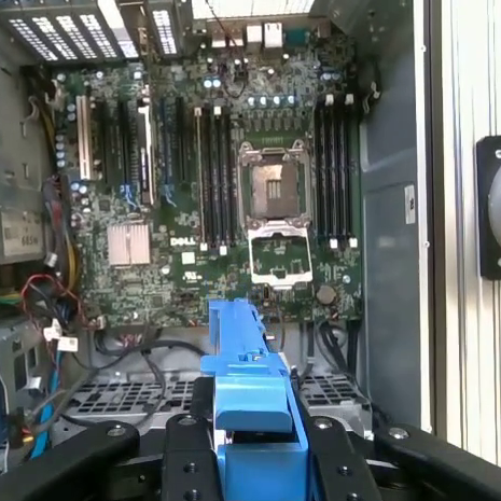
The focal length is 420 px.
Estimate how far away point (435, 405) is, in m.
0.313
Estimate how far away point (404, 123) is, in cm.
33.8
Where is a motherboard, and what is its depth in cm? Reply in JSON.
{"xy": [210, 167], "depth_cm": 44.8}
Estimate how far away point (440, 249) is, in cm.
30.7
